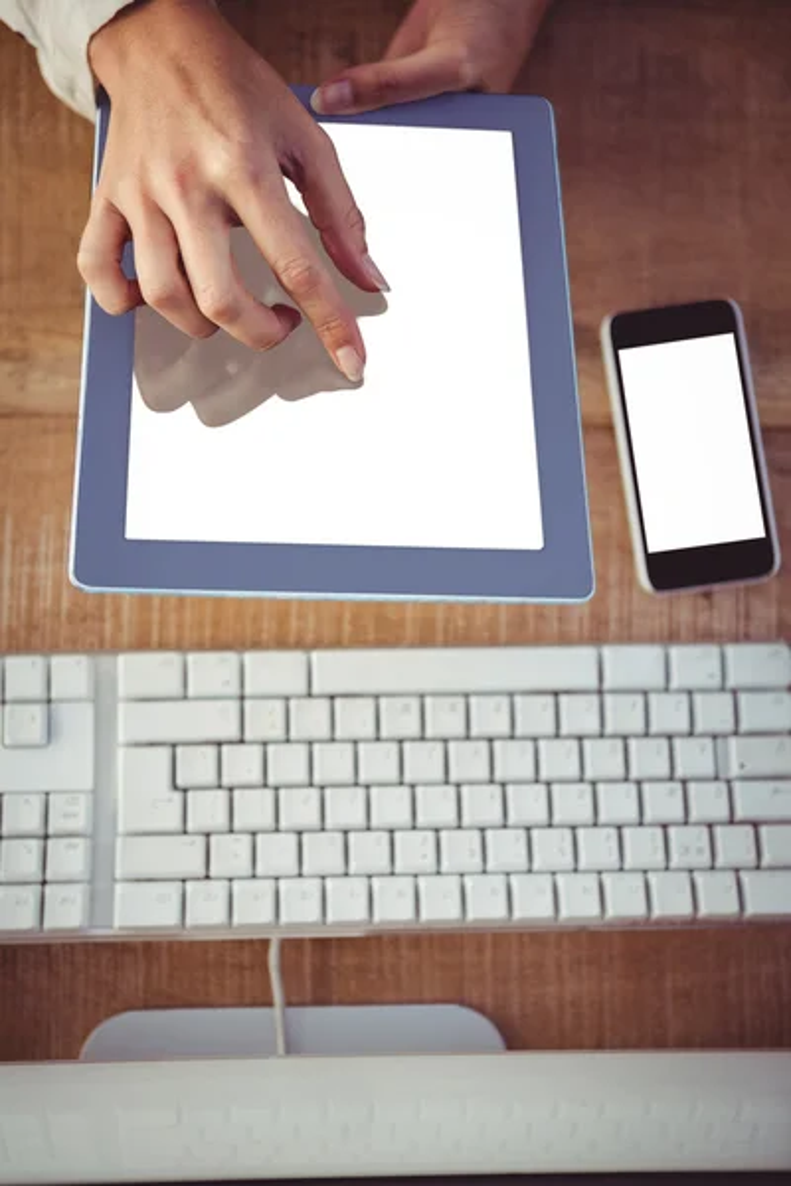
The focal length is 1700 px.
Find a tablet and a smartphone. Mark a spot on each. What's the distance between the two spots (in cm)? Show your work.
Tablet: pixel (380, 441), depth ≈ 62.4 cm
Smartphone: pixel (691, 445), depth ≈ 68.5 cm
Offset in the image plane ≈ 12.4 cm
Depth offset = 68.5 - 62.4 = 6.1 cm
Distance = √(offset in the image plane² + depth offset²) = √(12.4² + 6.1²) = 13.8 cm
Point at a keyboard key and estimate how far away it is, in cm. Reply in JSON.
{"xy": [455, 671], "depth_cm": 65.3}
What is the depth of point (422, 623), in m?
0.678
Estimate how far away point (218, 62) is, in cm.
60.3
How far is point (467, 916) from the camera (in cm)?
63.7
